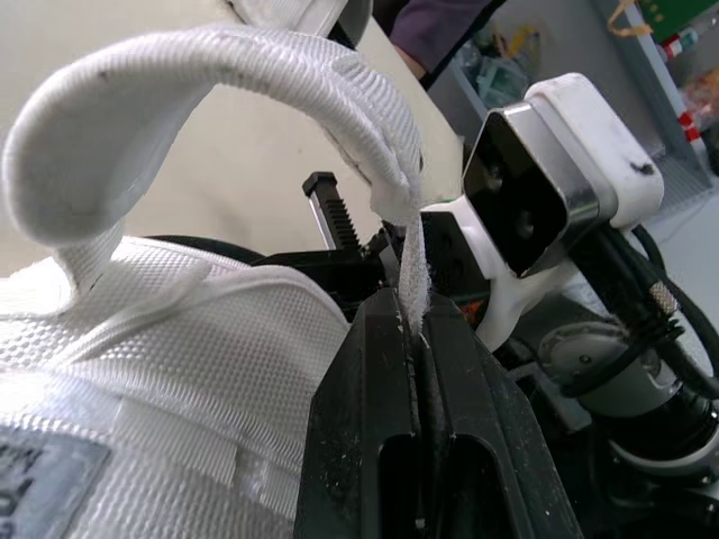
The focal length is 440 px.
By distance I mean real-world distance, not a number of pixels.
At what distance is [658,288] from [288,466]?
0.10 m

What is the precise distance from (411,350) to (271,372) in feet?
0.11

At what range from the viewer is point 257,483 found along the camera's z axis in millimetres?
78

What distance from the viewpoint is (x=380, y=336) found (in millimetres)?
77

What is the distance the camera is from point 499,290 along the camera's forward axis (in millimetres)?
151

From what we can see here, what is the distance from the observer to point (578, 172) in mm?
110

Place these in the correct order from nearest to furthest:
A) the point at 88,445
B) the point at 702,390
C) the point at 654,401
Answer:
the point at 88,445 → the point at 702,390 → the point at 654,401

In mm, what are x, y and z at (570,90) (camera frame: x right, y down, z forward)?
(56, -48, 117)

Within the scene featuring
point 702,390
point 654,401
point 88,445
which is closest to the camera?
point 88,445

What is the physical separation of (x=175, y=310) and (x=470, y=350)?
0.183 ft

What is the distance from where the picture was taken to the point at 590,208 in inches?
4.27

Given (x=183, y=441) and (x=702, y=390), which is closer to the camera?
(x=183, y=441)

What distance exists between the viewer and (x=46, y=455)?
0.197 ft

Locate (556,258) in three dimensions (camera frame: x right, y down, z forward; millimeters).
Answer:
(58, -3, 129)

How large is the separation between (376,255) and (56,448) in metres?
0.11

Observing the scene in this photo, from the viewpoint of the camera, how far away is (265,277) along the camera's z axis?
104mm

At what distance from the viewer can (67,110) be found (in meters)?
0.05

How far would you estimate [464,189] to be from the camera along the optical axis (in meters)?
0.15

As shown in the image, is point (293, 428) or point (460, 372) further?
point (293, 428)

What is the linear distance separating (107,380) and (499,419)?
63mm

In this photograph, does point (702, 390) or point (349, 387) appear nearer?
point (349, 387)

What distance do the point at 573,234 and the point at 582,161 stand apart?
0.74 inches

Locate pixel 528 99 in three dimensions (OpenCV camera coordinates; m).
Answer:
(0.047, -0.047, 0.121)
